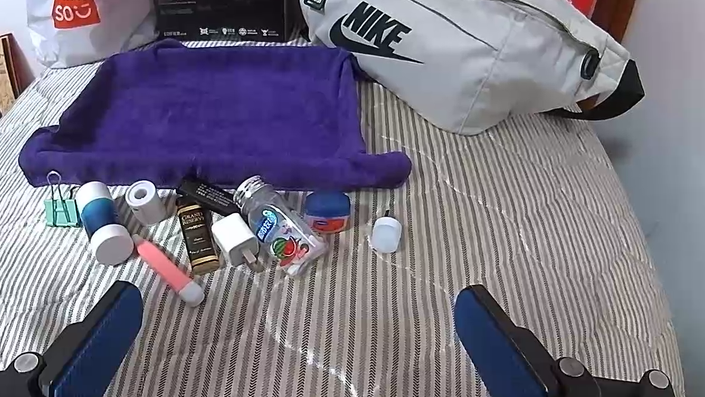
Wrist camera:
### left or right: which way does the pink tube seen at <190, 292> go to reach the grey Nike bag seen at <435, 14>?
right

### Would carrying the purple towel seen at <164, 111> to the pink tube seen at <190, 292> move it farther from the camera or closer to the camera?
closer

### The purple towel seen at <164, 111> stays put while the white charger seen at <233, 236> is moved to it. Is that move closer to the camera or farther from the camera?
farther

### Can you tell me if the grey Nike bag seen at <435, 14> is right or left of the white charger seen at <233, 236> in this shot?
right

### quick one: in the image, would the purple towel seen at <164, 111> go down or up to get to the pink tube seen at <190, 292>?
down

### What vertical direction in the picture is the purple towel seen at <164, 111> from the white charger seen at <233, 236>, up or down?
up

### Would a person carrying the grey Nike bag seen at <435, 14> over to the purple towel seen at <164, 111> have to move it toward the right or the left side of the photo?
left

